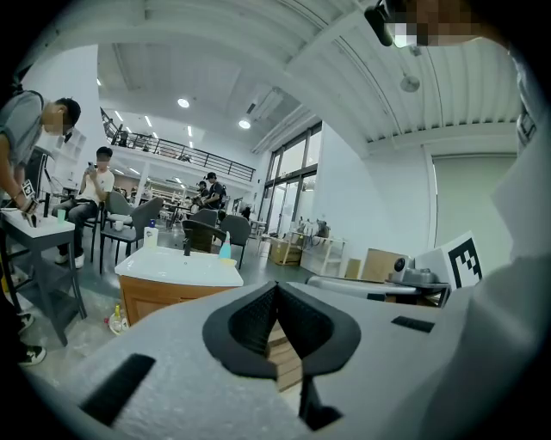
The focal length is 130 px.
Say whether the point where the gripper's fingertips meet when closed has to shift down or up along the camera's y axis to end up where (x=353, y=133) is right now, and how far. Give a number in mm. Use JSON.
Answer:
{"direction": "up", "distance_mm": 1407}

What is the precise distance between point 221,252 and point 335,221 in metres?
2.316

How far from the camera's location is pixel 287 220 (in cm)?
427.0

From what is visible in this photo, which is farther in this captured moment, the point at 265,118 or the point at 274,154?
the point at 274,154

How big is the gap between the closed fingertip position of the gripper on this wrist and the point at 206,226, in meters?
1.084

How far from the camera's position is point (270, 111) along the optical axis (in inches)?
171.54

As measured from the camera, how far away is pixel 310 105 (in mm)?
1321

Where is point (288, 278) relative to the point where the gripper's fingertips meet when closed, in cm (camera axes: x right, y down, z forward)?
(20.6, 94.0, 184.1)

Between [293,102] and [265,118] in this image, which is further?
[265,118]

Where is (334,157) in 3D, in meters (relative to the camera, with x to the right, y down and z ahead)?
(1.406, -1.421, 2.776)

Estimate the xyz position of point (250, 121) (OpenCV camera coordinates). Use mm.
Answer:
(-1191, -4513, 5236)

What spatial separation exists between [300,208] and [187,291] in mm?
3674

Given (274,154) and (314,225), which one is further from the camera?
(274,154)

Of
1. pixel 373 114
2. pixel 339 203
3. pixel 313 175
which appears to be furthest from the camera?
pixel 313 175

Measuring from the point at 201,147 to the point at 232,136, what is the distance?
165.9 cm

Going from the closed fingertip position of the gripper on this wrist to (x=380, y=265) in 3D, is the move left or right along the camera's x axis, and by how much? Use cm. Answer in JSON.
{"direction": "right", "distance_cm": 160.2}

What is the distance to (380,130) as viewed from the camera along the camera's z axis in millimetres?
1552

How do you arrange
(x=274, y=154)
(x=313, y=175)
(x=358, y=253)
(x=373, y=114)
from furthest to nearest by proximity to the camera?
(x=274, y=154) > (x=313, y=175) > (x=358, y=253) > (x=373, y=114)

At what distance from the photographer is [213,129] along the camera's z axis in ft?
17.074

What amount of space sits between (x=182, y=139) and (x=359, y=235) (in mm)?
7641

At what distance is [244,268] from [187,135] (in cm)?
666.7

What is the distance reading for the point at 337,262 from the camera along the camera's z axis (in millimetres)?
1964

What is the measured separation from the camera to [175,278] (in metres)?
0.465

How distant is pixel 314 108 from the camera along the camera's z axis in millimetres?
1362

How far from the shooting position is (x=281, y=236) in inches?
136.14

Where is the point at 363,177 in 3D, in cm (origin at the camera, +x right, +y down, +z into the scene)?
(166.6, -75.1, 211.7)

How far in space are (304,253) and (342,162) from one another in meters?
2.195
